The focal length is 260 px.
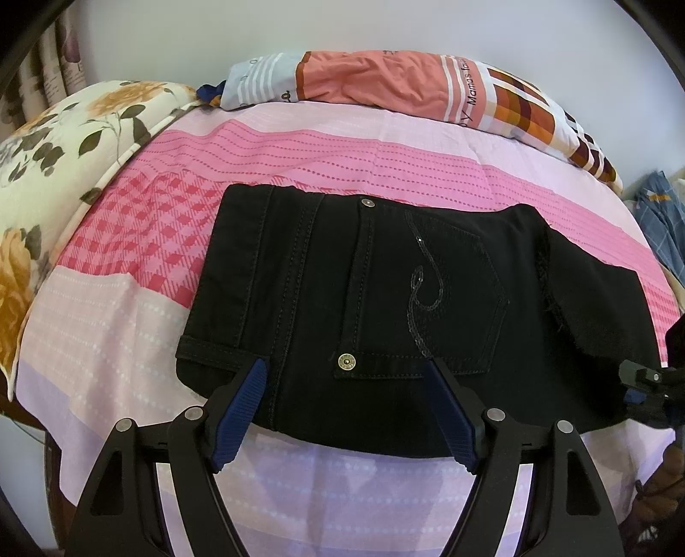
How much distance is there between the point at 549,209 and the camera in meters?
0.283

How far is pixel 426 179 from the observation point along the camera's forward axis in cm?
28.1

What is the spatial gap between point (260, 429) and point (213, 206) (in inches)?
8.12

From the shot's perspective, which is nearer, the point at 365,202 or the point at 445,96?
the point at 365,202

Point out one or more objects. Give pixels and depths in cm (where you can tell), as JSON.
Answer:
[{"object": "wall", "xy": [342, 25]}, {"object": "bed", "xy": [107, 309]}, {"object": "pants", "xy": [385, 291], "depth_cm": 16.3}]

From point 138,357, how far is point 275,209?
0.143 m

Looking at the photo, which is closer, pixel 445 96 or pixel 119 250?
pixel 119 250

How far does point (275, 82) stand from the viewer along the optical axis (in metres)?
0.355

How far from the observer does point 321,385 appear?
0.450 feet

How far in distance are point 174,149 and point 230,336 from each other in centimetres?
35.4

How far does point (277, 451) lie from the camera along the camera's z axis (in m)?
0.132

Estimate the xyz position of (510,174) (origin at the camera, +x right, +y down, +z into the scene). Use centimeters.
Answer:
(25.7, -17.5, 31.8)

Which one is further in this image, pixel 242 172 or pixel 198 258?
pixel 242 172

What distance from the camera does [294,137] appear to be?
317mm

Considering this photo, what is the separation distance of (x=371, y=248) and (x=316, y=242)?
0.036 metres

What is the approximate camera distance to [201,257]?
0.185 metres

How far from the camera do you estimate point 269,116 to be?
355 mm

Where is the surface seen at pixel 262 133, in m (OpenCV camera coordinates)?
(-0.119, -0.227, 0.327)
